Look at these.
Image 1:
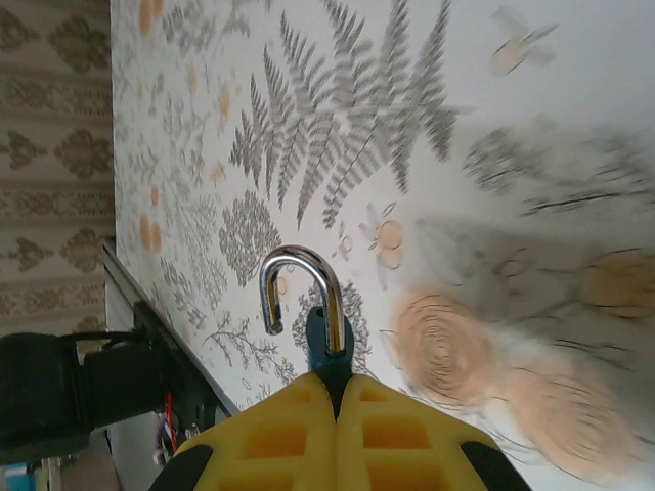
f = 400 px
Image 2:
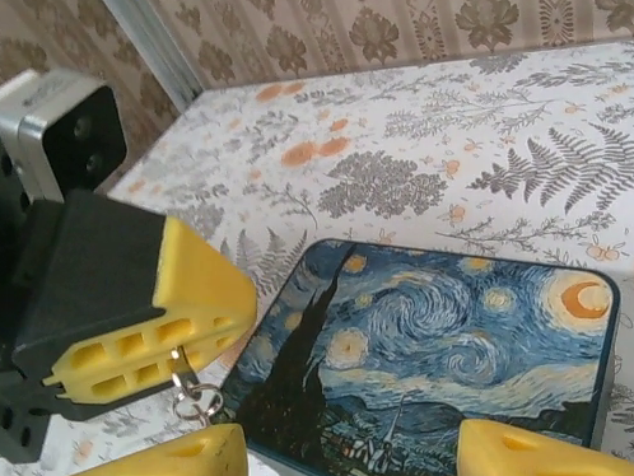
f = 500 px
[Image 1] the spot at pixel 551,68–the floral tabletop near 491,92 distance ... 16 millimeters
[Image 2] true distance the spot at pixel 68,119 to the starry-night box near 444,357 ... 182 millimeters
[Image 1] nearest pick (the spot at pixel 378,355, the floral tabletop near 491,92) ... the floral tabletop near 491,92
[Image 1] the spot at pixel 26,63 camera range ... 493 millimeters
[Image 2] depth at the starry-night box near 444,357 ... 219 millimeters
